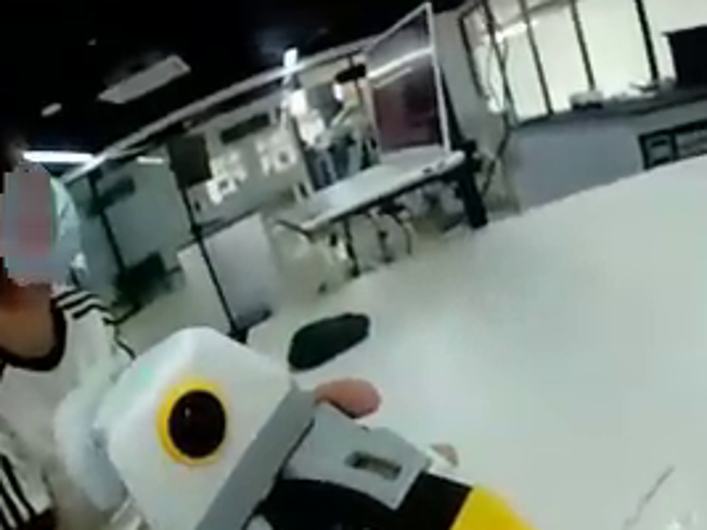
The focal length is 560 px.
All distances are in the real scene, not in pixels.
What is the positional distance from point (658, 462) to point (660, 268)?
0.981 feet

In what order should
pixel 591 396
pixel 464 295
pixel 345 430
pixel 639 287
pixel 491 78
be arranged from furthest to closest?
pixel 491 78 → pixel 464 295 → pixel 639 287 → pixel 591 396 → pixel 345 430

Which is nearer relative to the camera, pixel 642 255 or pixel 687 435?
pixel 687 435

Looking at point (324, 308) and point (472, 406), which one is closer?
point (472, 406)

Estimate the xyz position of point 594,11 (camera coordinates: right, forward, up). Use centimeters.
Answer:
(186.3, 421.0, 228.6)

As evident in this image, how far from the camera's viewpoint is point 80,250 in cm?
508.0

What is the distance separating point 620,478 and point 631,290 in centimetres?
26.2

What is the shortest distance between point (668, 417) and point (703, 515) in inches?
3.40

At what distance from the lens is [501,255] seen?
718 millimetres

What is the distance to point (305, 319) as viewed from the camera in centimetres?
79.0

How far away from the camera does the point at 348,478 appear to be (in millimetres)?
186

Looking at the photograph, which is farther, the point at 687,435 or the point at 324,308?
the point at 324,308

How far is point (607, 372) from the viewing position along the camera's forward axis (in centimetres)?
34.9

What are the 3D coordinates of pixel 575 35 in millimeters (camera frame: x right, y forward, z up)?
(1806, 4482, 2138)

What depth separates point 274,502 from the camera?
7.45 inches

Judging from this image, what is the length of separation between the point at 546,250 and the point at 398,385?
0.31 meters

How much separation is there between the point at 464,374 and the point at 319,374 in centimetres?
18.4

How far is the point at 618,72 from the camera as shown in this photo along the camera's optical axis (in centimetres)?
417.4

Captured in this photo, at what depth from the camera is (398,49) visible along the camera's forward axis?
0.93 meters

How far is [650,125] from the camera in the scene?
229.5 cm

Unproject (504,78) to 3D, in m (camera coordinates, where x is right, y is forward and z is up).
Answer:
(1.368, 5.238, 1.890)

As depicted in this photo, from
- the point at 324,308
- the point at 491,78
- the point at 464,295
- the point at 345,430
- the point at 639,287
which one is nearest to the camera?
the point at 345,430

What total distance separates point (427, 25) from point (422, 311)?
458 mm
